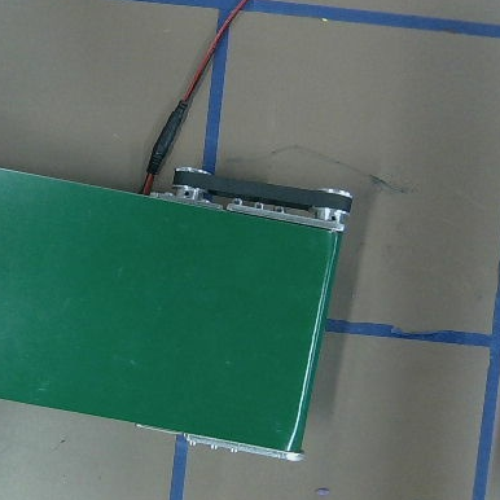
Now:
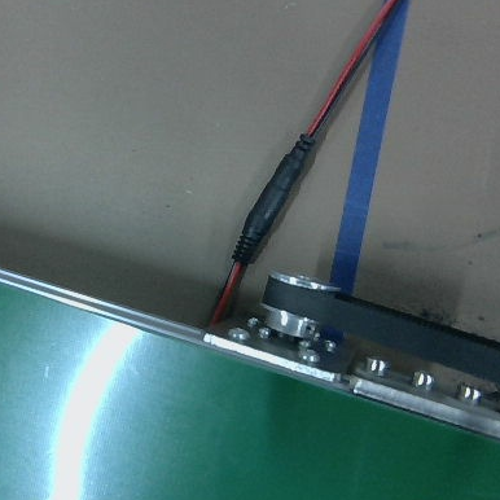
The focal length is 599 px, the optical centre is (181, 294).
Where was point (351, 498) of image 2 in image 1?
[233, 262]
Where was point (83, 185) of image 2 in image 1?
[46, 134]
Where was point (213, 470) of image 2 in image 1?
[163, 262]
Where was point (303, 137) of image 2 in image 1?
[181, 102]
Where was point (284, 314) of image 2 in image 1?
[186, 187]
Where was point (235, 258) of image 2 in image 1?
[148, 170]
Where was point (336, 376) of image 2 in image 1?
[219, 205]
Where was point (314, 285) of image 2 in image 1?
[200, 171]
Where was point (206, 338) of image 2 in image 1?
[154, 194]
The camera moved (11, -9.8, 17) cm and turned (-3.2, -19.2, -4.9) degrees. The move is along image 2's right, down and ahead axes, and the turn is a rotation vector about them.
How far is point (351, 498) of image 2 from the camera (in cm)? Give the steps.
Same point in image 1: (233, 262)
Lens distortion: small
Without the rotation = (233, 262) rotated by (3.2, 19.2, 4.9) degrees = (455, 238)
Disparity in y = 238 - 498 = -260 px
Pixels from centre = 238 - 294 = -56 px
Depth = (focal length * move down - pixels from centre * move ahead) / disparity = (599 * (-9.8) - (-56) * 17) / (-260) = (-5870.2 - (-952)) / (-260) = -4918.2 / (-260) = 18.9 cm
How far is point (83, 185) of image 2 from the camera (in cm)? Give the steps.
Same point in image 1: (46, 134)
Lens distortion: small
Without the rotation = (46, 134) rotated by (3.2, 19.2, 4.9) degrees = (264, 98)
Disparity in x = 264 - 83 = 181 px
Pixels from centre = 264 - 181 = 83 px
Depth = (focal length * move right - pixels from centre * move ahead) / disparity = (599 * 11 - 83 * 17) / 181 = (6589 - 1411) / 181 = 5178 / 181 = 28.6 cm
